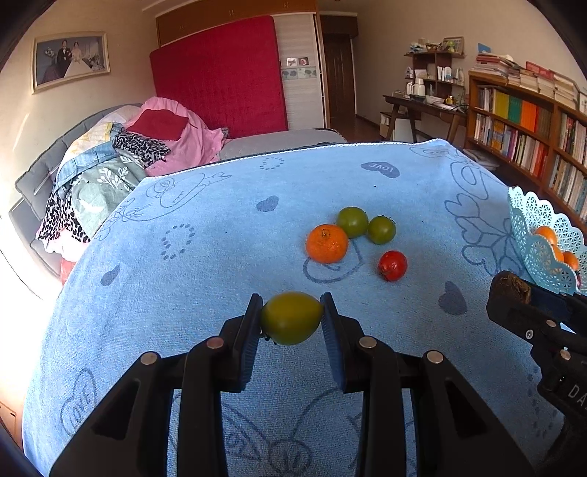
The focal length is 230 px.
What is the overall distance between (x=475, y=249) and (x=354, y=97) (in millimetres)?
5732

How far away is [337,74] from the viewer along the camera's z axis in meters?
4.169

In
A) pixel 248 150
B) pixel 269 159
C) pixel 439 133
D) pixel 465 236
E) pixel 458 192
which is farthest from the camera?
pixel 439 133

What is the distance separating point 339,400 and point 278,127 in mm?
3121

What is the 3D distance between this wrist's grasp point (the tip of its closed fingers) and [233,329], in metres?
0.047

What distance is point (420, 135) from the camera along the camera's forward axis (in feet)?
7.297

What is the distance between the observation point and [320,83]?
2709mm

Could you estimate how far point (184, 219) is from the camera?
296 mm

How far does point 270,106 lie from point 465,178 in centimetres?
286.9

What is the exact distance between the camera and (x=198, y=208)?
0.313 meters

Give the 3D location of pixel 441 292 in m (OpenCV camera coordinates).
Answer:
(0.138, 0.046, 0.171)

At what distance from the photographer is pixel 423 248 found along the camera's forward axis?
0.214m

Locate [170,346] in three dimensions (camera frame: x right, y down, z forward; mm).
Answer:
(-101, 87, 154)

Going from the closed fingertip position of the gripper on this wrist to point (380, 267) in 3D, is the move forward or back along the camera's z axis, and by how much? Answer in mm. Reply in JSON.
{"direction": "forward", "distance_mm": 57}

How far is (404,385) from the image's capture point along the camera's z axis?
62 mm

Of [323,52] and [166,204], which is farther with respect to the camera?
[323,52]

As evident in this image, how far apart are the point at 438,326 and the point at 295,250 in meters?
0.157

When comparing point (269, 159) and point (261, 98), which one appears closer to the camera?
point (269, 159)

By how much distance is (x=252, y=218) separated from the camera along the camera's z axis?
0.283 metres

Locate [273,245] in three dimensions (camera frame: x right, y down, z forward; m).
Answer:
(-0.019, 0.003, 0.242)

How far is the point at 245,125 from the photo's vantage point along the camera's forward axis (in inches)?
105.80

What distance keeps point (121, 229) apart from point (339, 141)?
1724 mm

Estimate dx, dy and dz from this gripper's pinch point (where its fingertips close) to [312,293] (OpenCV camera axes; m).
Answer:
(0.018, 0.009, 0.060)

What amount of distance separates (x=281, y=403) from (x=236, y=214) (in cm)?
23.2

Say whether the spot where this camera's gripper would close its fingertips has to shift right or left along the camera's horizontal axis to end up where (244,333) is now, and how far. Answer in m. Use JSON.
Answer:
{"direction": "left", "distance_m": 0.019}

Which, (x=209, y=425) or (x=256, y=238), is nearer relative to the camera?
(x=209, y=425)

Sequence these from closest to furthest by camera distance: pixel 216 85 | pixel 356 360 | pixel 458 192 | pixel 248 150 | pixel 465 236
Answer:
1. pixel 356 360
2. pixel 465 236
3. pixel 458 192
4. pixel 248 150
5. pixel 216 85
